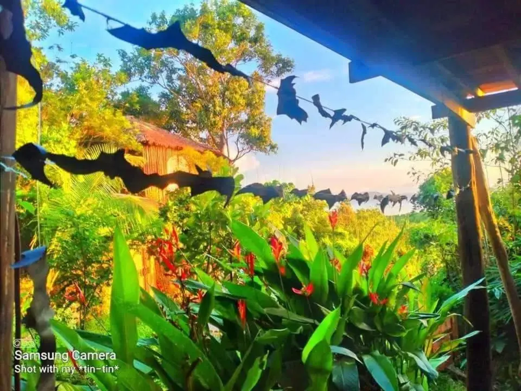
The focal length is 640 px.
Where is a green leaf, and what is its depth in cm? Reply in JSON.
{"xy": [123, 298], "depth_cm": 235.2}
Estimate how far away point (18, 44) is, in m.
1.525
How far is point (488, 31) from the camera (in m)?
2.960
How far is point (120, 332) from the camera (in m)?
2.393
